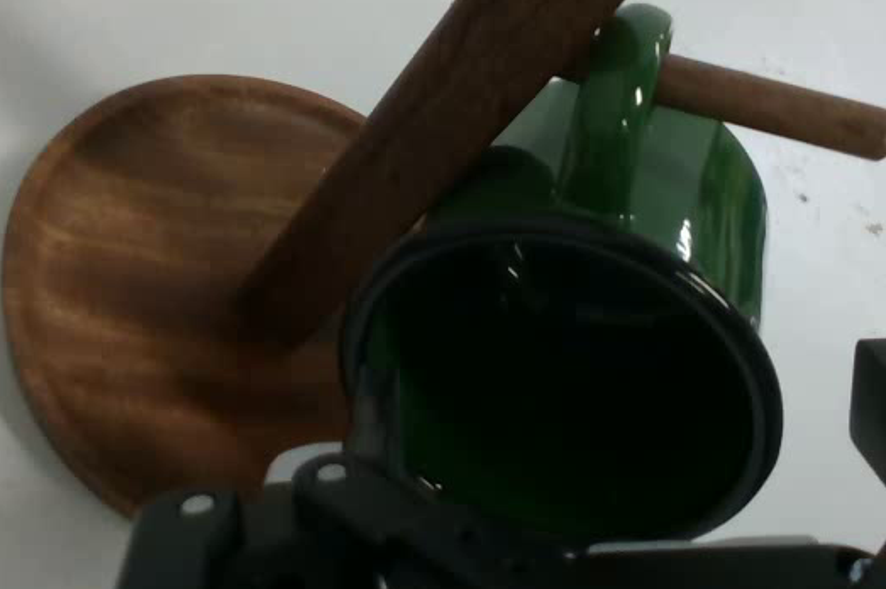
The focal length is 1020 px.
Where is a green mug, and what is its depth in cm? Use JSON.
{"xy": [590, 363], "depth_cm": 25.9}
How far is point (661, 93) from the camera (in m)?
0.198
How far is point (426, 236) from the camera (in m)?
0.205
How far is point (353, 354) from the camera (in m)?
0.227
